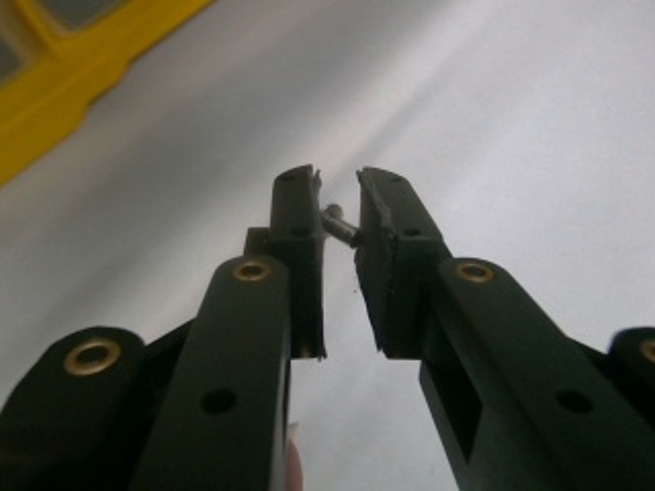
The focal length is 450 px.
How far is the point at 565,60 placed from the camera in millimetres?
221

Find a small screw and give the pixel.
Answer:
(340,224)

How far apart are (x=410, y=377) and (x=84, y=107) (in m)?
0.168

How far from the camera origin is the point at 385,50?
8.33 inches

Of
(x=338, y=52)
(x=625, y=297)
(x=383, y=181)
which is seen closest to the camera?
(x=383, y=181)

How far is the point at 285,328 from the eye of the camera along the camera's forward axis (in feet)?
0.223

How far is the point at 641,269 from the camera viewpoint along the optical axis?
0.624ft

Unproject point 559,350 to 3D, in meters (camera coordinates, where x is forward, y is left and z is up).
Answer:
(0.063, -0.032, -0.015)

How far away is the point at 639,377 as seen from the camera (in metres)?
0.062

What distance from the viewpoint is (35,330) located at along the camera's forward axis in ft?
0.515

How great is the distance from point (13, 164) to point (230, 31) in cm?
11.0

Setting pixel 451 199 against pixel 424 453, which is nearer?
pixel 424 453

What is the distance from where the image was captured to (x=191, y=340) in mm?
64

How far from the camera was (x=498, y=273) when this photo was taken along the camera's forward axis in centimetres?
8.2

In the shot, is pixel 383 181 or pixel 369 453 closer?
pixel 383 181

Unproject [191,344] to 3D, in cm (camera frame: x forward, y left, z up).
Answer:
(6.3, 2.0, -1.4)

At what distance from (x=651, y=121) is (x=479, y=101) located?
3.29 inches

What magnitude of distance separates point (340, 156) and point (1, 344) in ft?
0.487
